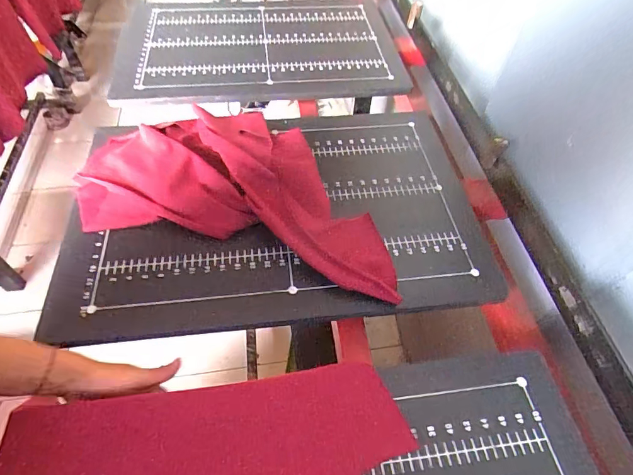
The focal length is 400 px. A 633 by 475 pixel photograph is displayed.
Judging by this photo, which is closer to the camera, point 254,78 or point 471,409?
point 471,409

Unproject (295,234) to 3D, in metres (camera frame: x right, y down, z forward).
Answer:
(-0.030, -0.005, 0.550)

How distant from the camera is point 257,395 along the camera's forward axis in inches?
17.14

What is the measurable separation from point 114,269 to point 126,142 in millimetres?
241

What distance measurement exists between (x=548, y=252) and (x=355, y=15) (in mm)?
739

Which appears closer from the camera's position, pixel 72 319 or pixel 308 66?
pixel 72 319

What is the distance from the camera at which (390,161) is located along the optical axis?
0.681 m

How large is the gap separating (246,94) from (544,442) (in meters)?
0.730

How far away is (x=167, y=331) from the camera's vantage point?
496 millimetres

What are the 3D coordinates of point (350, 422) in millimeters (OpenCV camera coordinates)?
(36, 196, 423)

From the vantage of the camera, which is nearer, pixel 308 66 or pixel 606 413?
pixel 606 413

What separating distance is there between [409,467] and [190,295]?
1.061ft

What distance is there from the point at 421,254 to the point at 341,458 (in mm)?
284

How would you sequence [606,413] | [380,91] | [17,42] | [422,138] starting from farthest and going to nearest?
[17,42]
[380,91]
[422,138]
[606,413]

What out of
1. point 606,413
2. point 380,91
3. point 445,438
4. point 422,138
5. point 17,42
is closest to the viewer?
point 445,438

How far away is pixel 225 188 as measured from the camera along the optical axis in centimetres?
57.4

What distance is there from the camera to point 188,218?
22.27 inches

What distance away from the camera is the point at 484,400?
0.447m

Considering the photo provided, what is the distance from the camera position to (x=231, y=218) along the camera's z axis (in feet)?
1.831

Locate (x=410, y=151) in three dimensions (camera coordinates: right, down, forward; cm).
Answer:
(16.6, -15.1, 70.0)

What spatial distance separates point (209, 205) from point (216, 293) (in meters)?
0.128

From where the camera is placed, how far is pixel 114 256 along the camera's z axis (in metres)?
0.542

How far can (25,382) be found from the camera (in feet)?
1.406
